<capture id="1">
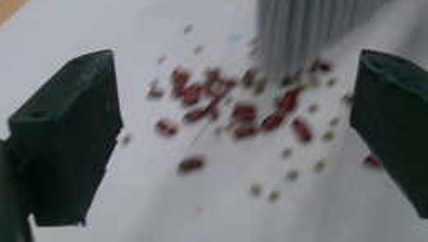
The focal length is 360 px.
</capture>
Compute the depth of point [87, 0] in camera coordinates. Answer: About 14.6 in.
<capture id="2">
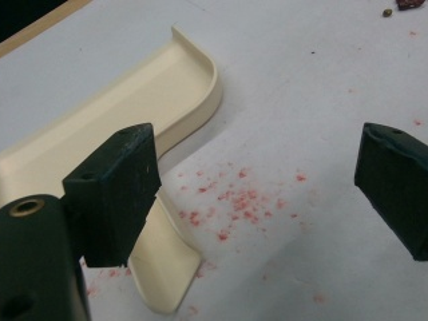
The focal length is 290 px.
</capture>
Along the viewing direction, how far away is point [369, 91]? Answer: The depth is 6.4 in.
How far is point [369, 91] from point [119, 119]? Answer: It comes to 6.7 in.
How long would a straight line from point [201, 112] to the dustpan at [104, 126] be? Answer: Around 3.3 in.
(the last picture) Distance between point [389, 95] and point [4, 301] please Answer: approx 7.2 in
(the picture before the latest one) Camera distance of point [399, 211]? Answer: 7.1 in, roughly.
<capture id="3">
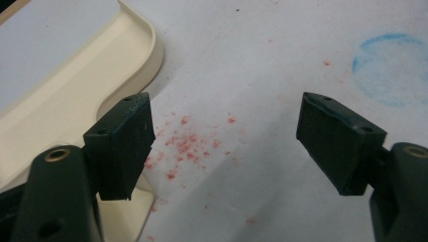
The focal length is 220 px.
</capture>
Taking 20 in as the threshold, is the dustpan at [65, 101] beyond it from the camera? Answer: no
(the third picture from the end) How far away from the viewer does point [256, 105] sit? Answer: Estimated at 9.3 in.
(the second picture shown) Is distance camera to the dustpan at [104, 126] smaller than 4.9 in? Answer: no
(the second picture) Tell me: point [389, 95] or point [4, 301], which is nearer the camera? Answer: Point [4, 301], by the look of it.
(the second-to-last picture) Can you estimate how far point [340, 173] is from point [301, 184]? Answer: Close to 0.8 in.
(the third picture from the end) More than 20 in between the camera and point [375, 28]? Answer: no
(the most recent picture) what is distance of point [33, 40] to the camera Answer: 9.8 in or so.
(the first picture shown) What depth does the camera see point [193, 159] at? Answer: I'd estimate 8.9 in.
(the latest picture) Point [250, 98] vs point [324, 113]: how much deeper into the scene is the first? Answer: Around 2.5 in, I think.
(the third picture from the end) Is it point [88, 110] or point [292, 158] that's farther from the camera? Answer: Point [292, 158], it's more distant.
